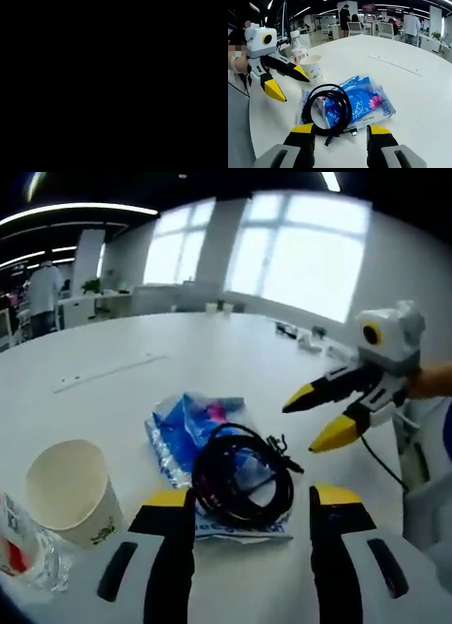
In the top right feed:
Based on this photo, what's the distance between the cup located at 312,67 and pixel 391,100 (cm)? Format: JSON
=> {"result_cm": 23.0}
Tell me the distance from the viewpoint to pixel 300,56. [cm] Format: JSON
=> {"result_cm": 28.8}
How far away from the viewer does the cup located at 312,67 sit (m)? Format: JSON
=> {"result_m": 0.256}
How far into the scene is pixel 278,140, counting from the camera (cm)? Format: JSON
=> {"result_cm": 15.3}
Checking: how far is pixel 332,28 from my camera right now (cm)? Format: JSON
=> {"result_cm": 383.5}
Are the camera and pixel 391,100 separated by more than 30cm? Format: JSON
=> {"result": false}
